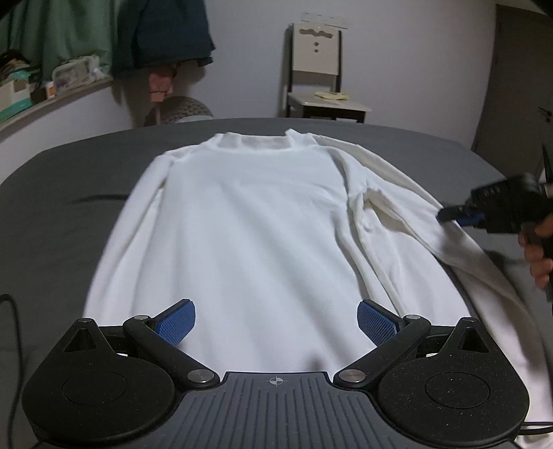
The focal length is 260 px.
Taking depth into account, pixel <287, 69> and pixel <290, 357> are 1845 millimeters apart.
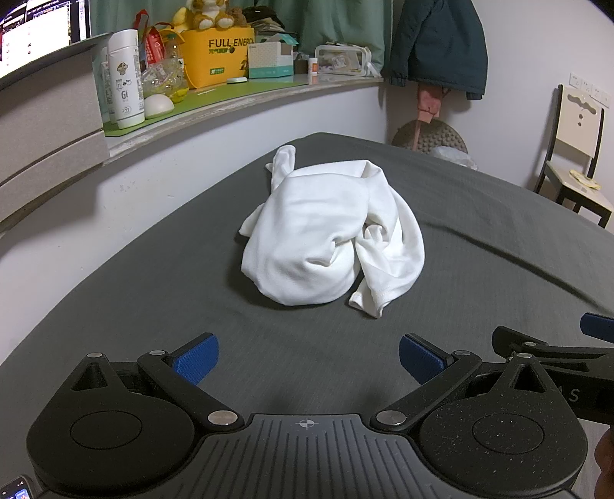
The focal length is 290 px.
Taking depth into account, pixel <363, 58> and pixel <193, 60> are 778 millimeters apart.
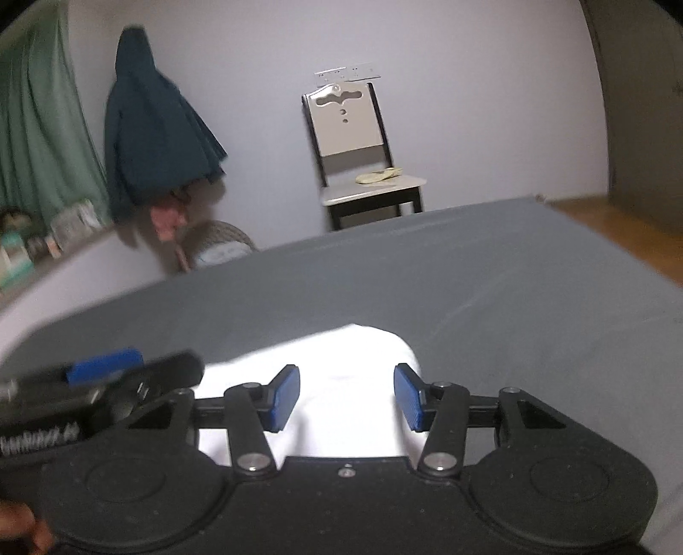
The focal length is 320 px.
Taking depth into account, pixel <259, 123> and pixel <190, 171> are 503 millimeters apart.
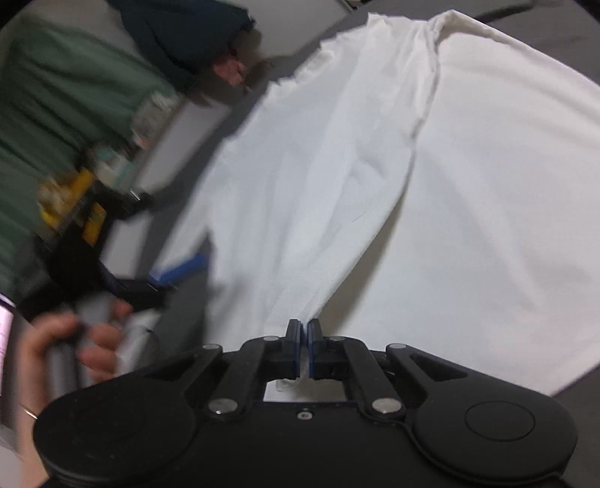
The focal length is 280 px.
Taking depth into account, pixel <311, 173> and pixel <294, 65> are 433 millimeters apart.
